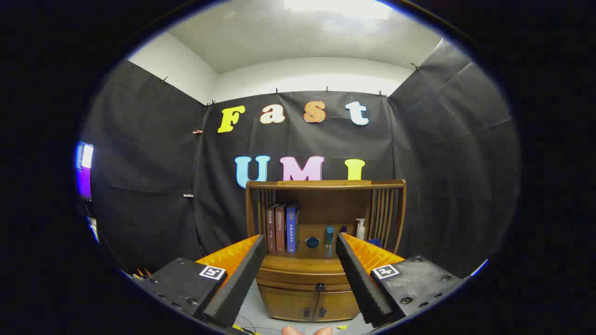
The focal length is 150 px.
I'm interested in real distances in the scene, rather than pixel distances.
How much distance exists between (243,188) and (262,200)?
65.8 cm

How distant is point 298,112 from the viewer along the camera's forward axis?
1.34 metres

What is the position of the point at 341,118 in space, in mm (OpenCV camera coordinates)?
(375, -593, 1307)

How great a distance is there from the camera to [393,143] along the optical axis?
3.954ft

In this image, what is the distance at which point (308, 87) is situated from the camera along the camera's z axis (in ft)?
4.87

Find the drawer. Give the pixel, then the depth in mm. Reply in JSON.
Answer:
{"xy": [302, 282], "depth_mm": 461}

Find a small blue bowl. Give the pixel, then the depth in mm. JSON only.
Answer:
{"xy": [312, 242], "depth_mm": 726}

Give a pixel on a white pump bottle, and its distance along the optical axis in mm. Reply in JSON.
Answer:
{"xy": [361, 229], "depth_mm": 701}

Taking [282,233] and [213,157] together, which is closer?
[282,233]

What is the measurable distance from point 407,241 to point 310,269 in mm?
941

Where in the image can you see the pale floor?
[253, 311]

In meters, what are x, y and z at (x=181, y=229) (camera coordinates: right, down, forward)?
(-1.042, 0.560, 0.932)

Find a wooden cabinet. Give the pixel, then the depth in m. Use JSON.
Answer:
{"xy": [321, 279], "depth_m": 0.452}

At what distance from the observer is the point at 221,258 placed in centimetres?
9.0

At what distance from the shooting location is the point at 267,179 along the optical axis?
122.8 cm

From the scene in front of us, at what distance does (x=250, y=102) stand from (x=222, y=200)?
1.16 meters

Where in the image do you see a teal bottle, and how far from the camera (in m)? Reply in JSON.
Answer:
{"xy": [329, 236], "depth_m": 0.706}

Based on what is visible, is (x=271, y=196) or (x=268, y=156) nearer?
(x=271, y=196)

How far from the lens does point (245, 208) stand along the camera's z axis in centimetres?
119.9

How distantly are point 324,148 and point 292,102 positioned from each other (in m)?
0.65

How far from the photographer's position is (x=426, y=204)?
2.611ft

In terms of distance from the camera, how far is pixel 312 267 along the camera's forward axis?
20.03 inches

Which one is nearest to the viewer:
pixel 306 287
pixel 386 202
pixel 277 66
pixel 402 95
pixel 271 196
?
pixel 306 287
